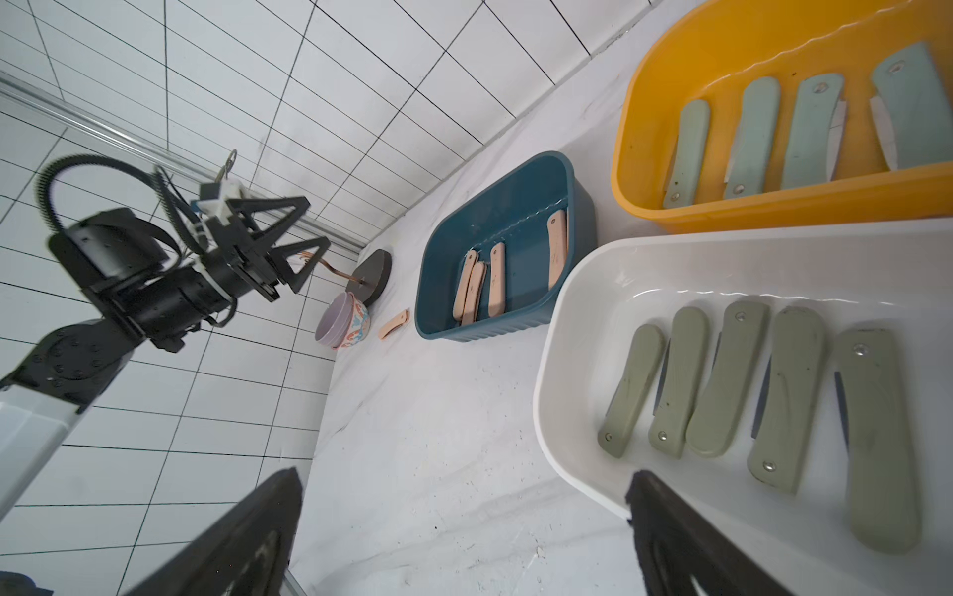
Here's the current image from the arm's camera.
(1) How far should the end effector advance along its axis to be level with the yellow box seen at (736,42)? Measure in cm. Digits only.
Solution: 25.1
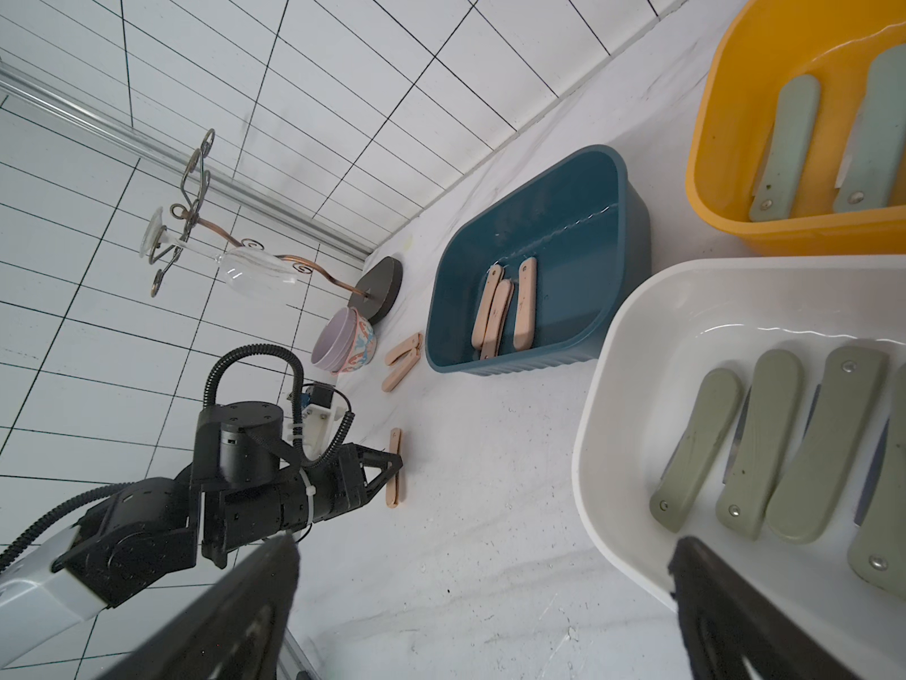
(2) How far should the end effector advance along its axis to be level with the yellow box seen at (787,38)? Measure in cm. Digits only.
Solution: 23.7
